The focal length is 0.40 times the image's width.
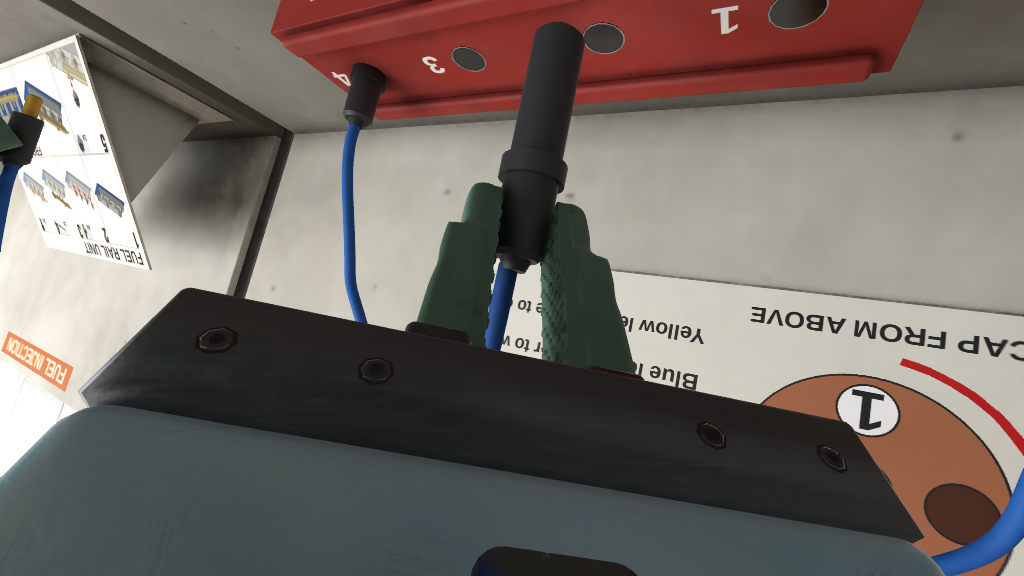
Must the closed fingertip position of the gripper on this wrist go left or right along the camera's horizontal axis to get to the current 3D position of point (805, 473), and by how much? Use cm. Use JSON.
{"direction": "right", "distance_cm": 4.0}

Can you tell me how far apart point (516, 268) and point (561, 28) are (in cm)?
8.2

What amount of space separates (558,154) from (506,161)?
0.057 ft

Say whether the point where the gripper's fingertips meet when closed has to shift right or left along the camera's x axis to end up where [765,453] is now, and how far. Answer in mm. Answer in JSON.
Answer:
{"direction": "right", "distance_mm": 35}

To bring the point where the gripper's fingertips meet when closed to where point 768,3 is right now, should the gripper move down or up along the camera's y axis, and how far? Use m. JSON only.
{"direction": "up", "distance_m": 0.090}

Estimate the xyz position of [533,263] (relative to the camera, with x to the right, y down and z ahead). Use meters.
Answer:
(0.007, -0.008, 0.146)

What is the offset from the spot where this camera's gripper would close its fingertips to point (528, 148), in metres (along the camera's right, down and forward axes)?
(0.001, -0.020, -0.013)

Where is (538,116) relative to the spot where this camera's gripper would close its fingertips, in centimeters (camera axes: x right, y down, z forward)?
(0.5, -3.2, -0.9)

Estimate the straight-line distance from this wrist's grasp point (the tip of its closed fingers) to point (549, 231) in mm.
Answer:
13

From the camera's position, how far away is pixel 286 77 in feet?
1.741

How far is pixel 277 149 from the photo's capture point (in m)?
0.736

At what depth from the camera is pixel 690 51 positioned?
20.8 centimetres

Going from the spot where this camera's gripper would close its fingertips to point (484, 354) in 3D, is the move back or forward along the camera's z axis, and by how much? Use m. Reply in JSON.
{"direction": "back", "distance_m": 0.084}

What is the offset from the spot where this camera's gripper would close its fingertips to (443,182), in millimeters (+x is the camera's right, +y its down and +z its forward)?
(-89, -107, 387)

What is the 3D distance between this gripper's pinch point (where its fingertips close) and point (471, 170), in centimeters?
39.2

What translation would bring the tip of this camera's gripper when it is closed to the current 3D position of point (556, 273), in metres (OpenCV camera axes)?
(0.009, 0.020, -0.029)

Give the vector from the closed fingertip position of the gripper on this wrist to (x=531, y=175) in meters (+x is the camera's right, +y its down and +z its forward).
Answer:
(0.002, -0.012, -0.012)

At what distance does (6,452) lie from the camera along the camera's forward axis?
3.236 ft

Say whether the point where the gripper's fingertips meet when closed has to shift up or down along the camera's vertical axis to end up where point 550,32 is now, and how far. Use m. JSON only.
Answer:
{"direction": "up", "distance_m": 0.062}

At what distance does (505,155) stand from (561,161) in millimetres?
19
